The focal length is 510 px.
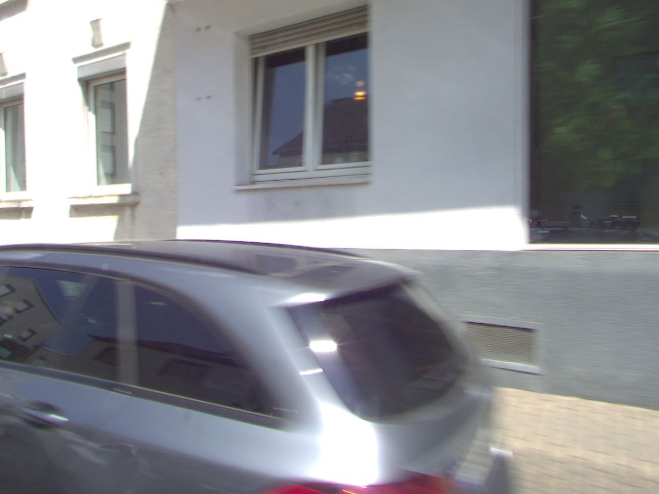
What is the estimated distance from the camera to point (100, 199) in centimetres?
678

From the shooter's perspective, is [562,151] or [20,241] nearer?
[562,151]

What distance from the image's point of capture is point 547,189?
5031 millimetres

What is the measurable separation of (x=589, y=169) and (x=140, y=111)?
16.9ft

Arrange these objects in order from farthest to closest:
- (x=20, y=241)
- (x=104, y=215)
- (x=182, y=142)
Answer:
(x=20, y=241) > (x=104, y=215) > (x=182, y=142)

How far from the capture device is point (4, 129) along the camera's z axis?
8.17 meters

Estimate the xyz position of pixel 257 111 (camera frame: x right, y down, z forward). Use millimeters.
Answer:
(-870, -1550, 5993)

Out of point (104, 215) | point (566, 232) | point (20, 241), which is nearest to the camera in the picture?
point (566, 232)

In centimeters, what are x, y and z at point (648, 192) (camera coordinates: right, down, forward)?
(275, -46, 488)

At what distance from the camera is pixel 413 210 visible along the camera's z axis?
487 centimetres

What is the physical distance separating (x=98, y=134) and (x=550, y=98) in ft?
19.5

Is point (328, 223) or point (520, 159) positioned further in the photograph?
point (328, 223)

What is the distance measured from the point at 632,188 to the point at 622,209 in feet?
0.61

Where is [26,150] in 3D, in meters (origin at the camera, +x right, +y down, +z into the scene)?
(-4.80, -1.46, 7.53)

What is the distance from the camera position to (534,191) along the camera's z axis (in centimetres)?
471

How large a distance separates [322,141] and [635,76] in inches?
109

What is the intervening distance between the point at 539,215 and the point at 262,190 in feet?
9.00

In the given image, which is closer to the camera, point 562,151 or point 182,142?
point 562,151

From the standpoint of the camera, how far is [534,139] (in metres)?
4.81

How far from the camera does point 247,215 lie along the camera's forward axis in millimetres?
5712

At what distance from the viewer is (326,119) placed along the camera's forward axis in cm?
560

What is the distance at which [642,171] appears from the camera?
14.4 feet

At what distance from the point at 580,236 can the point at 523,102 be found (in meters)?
1.14
